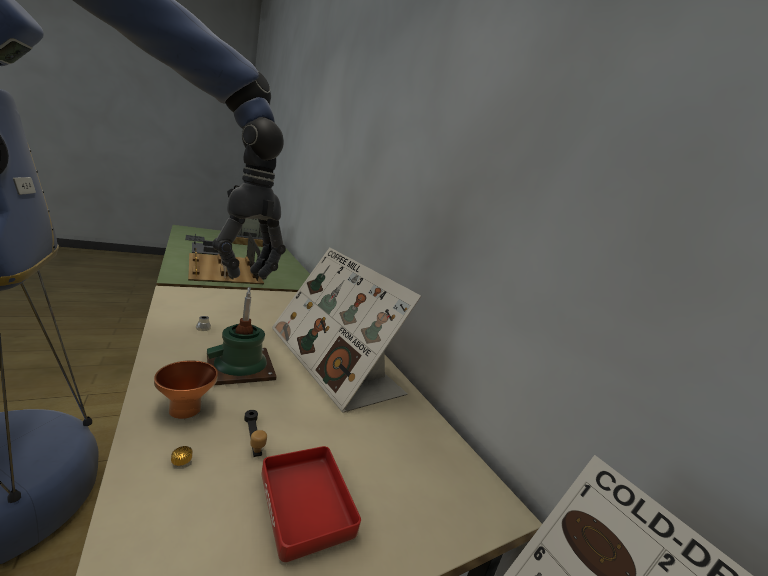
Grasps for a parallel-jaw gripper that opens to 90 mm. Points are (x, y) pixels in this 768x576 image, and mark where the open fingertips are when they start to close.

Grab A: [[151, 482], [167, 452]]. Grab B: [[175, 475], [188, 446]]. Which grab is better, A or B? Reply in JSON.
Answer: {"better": "B", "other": "misses"}

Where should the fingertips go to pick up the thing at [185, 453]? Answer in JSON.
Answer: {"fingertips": [[162, 463], [199, 457]]}

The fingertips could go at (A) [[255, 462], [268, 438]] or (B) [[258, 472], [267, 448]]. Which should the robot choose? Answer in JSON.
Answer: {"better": "A", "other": "finger_hits_object"}

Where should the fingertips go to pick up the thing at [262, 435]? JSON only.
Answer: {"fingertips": [[243, 449], [271, 449]]}

